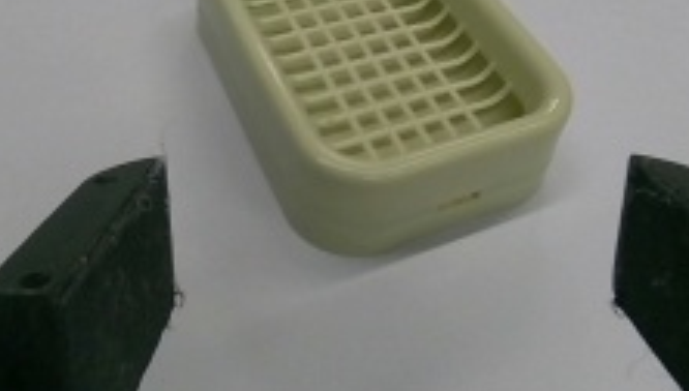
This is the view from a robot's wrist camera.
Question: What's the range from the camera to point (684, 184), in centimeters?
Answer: 9.0 centimeters.

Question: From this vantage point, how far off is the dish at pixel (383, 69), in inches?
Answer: 8.5 inches.

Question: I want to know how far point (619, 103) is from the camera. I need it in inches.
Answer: 9.5 inches.

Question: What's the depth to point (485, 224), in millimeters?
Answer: 204 millimeters.

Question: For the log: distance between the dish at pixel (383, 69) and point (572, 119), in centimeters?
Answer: 7.0 centimeters.

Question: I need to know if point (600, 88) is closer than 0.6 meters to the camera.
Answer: Yes.

